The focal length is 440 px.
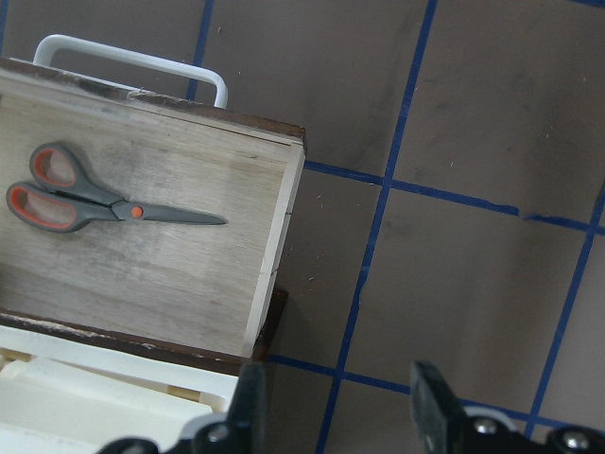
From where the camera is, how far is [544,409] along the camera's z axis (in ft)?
1.73

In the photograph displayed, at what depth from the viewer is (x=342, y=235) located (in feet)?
1.70

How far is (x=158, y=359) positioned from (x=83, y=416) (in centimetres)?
6.4

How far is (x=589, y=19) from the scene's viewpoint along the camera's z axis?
0.47m

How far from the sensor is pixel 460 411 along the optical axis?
11.9cm

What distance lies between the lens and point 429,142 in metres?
0.50

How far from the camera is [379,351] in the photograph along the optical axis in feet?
1.74

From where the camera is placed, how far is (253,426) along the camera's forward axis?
12.9 cm

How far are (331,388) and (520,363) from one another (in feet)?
0.75

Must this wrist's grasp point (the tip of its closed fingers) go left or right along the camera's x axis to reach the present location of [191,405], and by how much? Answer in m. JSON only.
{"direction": "left", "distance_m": 0.085}

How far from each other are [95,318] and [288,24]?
14.57 inches

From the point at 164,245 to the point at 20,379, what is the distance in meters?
0.16

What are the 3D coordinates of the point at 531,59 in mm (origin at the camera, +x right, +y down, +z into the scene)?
(250, -186, 480)

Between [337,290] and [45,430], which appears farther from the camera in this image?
[337,290]

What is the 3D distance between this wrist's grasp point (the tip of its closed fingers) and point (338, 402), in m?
0.41

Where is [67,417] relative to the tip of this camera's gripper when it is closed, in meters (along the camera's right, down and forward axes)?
(-0.153, 0.055, 0.100)

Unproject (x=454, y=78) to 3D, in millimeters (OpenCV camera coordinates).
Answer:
(167, -166, 488)

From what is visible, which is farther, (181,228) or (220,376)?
(181,228)

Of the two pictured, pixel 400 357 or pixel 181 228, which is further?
pixel 400 357

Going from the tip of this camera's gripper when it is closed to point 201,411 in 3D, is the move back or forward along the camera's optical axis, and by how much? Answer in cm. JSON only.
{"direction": "forward", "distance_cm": 12.3}

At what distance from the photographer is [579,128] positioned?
486 mm

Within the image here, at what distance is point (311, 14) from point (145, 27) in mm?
192

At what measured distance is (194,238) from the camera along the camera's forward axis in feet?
1.33

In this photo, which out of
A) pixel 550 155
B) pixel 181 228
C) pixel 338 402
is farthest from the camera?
pixel 338 402

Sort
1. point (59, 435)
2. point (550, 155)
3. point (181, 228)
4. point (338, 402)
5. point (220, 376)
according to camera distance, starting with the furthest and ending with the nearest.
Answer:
point (338, 402)
point (550, 155)
point (181, 228)
point (220, 376)
point (59, 435)

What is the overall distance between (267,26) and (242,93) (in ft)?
0.26

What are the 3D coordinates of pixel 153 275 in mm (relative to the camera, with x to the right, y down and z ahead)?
(-139, 44, 407)
